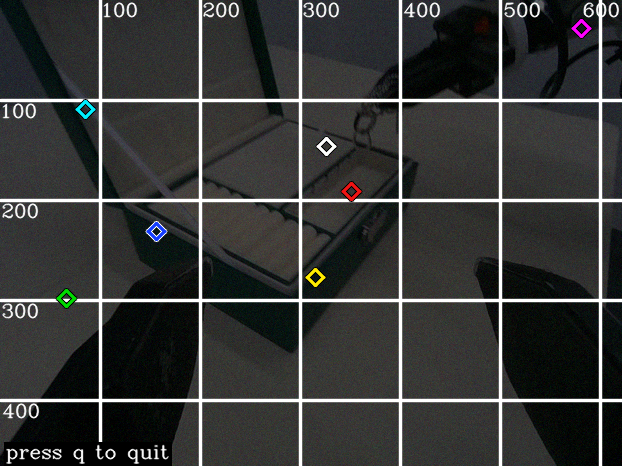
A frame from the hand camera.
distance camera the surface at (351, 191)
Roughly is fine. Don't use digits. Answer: Thirty-six centimetres.
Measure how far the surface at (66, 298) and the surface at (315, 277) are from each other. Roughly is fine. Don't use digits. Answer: Twenty-one centimetres.
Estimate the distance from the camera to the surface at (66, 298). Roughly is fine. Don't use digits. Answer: Thirty centimetres.
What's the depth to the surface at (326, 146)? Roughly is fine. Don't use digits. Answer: Forty centimetres.
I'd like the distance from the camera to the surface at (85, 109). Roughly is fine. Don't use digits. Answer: Twenty-eight centimetres.
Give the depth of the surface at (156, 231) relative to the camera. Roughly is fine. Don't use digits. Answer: Twenty-nine centimetres.
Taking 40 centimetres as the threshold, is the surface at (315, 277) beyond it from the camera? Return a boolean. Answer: False
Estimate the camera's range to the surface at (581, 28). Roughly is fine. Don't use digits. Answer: Twenty-nine centimetres.
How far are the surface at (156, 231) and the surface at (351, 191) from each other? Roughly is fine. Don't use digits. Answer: Seventeen centimetres.
